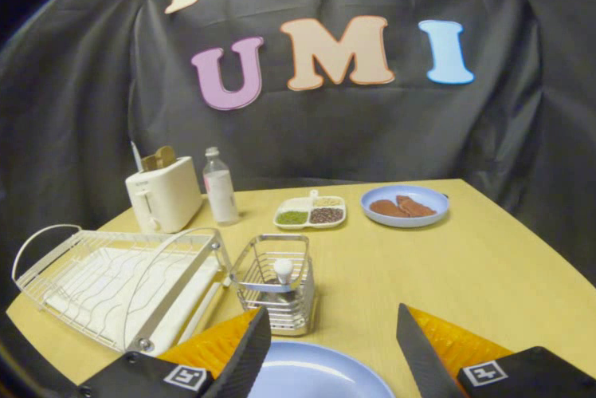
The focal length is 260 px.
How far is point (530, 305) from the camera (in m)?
0.276
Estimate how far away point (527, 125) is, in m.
0.726
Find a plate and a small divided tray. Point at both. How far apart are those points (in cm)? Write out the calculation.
Plate: at (433, 199), depth ~ 59.1 cm
Small divided tray: at (309, 202), depth ~ 64.6 cm
Gap in the image plane ~ 29.6 cm
Depth gap = 64.6 - 59.1 = 5.5 cm
Straight-line distance = sqrt(gap in the image plane**2 + depth gap**2) = sqrt(29.6**2 + 5.5**2) = 30.1 cm
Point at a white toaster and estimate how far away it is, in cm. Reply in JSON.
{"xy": [163, 193], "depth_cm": 50.5}
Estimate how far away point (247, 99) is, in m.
0.800
